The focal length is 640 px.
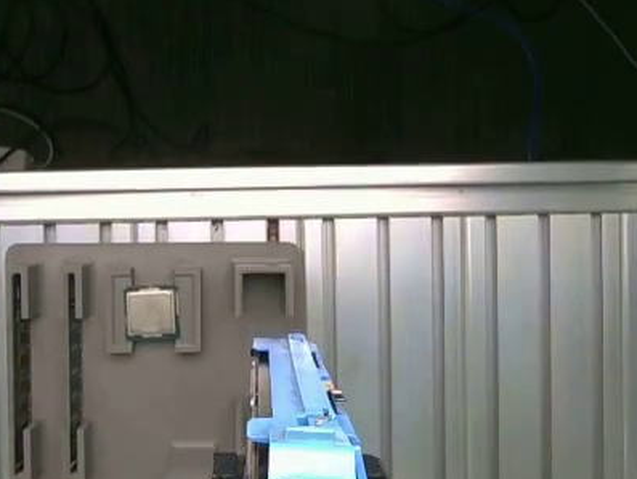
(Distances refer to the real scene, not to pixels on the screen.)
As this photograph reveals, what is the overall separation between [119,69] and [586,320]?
1055mm

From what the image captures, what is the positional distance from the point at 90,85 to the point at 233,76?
29.0 centimetres

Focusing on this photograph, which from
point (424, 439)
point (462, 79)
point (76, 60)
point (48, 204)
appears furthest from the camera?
point (462, 79)

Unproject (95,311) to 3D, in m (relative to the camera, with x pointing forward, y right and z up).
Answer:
(0.429, -0.155, -0.050)

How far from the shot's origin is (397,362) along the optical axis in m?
0.470

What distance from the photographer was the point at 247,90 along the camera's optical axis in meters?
1.284

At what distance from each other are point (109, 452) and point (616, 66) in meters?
1.318

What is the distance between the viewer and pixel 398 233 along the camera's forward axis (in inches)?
18.45

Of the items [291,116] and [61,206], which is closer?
[61,206]

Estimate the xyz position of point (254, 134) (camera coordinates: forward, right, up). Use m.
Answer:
(1.289, -0.132, 0.214)

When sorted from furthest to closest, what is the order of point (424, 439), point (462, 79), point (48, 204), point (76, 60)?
point (462, 79), point (76, 60), point (424, 439), point (48, 204)

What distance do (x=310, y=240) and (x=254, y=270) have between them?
61 millimetres

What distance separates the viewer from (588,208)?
1.590ft

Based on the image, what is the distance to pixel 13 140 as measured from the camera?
1.235 m

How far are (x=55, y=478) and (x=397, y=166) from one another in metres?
0.328

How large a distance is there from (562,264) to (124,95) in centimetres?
101.1

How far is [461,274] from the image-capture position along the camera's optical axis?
0.475 meters

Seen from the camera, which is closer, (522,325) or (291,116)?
(522,325)

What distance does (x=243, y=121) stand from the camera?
1.285 m

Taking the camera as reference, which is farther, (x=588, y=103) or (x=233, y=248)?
(x=588, y=103)

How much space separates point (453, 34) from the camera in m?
1.331

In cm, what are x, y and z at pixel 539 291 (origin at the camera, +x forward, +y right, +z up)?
(48.3, 16.3, -3.8)

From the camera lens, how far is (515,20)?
1345mm
